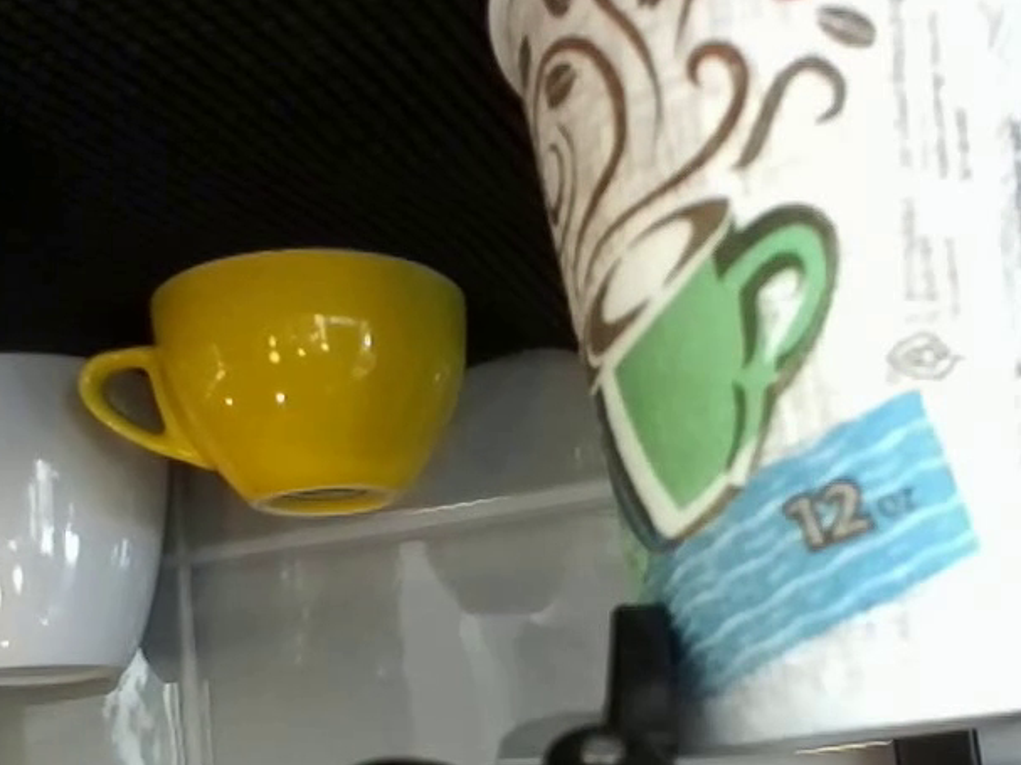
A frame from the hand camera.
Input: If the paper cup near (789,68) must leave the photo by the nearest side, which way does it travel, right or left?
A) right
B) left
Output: A
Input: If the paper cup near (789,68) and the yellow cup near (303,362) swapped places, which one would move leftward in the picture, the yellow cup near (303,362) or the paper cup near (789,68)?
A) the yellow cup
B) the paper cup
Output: B
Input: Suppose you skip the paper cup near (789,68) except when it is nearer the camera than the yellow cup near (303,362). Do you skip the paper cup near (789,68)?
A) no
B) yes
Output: A
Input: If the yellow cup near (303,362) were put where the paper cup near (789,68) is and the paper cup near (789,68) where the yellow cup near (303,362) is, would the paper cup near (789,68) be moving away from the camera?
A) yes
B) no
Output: A
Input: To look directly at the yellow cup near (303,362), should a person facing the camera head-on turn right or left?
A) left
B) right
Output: B
